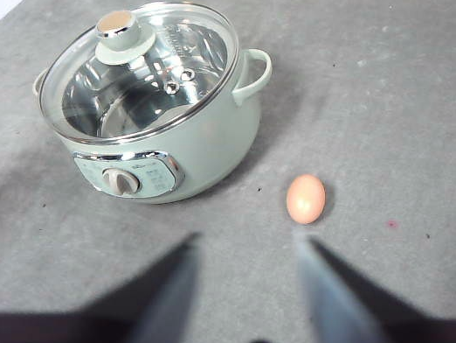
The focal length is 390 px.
1. Can I get the width of the pot? I need it in millimeters.
235
2. The egg width? I need it in millimeters.
44
3. Which object, the pot or the grey table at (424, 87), has more distance to the camera?
grey table
